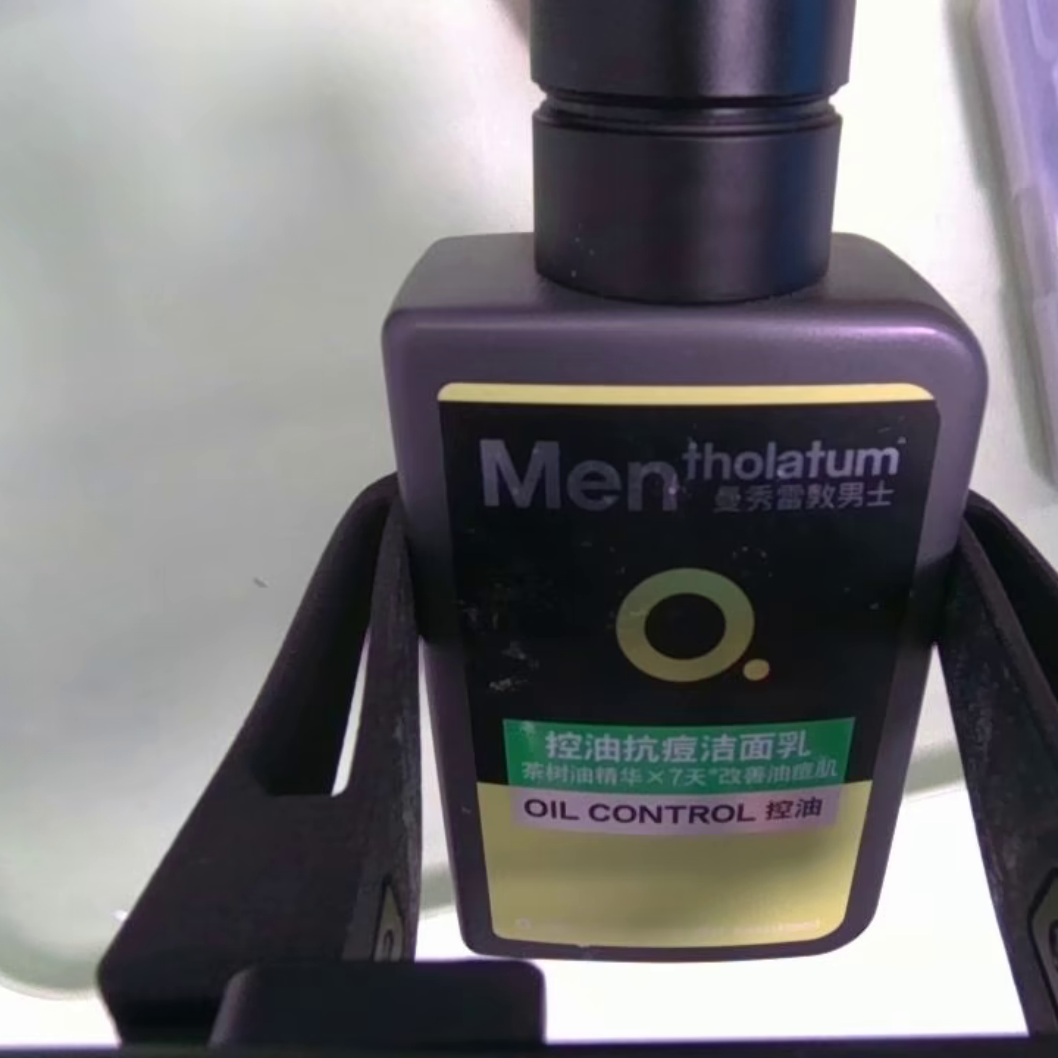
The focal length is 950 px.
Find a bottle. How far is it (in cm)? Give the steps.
Position in the image: (685, 376)
Edge pixels: (400, 480), (967, 480)
Size in pixels = 967 - 400 = 567 px
True size ≈ 6.7 cm
Depth = focal length × true size / size in pixels = 950 × 6.7 / 567 = 11.2 cm
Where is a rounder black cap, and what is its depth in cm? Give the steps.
Position in the image: (685, 130)
Edge pixels: (534, 151), (836, 151)
Size in pixels = 836 - 534 = 302 px
True size ≈ 3.4 cm
Depth = focal length × true size / size in pixels = 950 × 3.4 / 302 = 10.7 cm
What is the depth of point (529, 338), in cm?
10.4
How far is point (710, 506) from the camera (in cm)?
11.1
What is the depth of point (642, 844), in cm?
13.5
